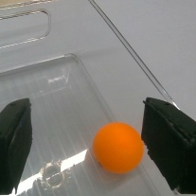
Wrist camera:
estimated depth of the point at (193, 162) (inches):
2.9
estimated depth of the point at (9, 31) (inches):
9.6
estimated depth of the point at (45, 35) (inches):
8.0
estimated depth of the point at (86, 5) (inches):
7.4
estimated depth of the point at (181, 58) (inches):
11.2
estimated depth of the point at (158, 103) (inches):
3.8
